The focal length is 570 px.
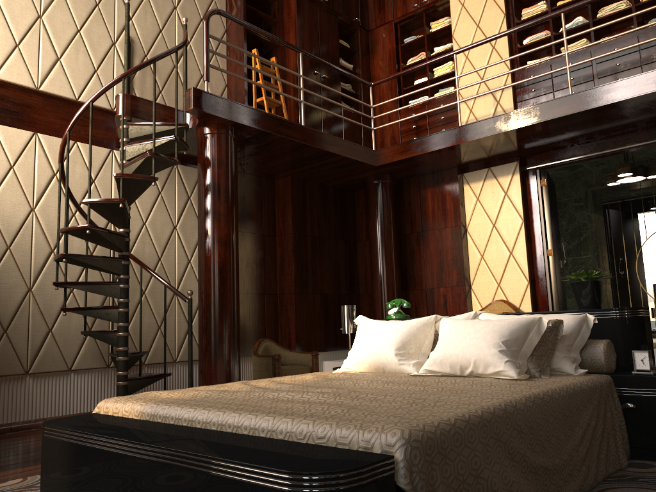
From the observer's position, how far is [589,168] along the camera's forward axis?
6432 millimetres

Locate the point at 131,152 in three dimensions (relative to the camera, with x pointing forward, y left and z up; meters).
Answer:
(4.11, 1.42, 0.68)

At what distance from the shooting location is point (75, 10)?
4.59 meters

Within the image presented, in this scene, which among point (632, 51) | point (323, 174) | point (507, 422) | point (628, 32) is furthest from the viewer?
point (323, 174)

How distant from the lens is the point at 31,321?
4.05 m

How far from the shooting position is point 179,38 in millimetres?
5342

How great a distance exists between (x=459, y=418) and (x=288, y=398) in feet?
2.20

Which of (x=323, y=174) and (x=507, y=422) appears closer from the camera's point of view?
(x=507, y=422)

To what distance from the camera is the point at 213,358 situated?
412 cm

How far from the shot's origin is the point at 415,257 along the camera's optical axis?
605 cm

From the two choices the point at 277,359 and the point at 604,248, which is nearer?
the point at 277,359

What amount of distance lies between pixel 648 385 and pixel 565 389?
624mm

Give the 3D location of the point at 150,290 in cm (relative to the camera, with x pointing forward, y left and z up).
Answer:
(479, 149, -38)

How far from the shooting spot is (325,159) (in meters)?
5.38

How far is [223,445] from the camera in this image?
4.79 ft

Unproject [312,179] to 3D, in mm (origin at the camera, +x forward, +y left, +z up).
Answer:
(6104, 169, 712)

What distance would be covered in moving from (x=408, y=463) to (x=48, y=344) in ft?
11.8

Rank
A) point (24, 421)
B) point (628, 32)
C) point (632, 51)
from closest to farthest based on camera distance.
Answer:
point (24, 421)
point (628, 32)
point (632, 51)

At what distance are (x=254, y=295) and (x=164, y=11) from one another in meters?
2.80

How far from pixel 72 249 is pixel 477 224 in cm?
372

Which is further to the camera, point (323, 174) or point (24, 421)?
point (323, 174)

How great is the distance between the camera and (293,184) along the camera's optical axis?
19.4ft

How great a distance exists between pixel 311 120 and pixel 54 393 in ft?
11.6
